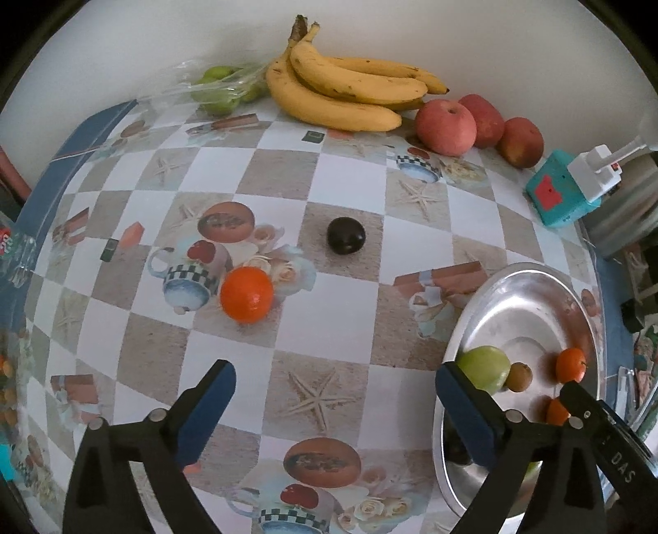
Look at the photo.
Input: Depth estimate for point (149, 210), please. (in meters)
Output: The depth is 0.193m.
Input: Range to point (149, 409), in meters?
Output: The depth is 0.141m.
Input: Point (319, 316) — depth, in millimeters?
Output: Its depth is about 178mm.
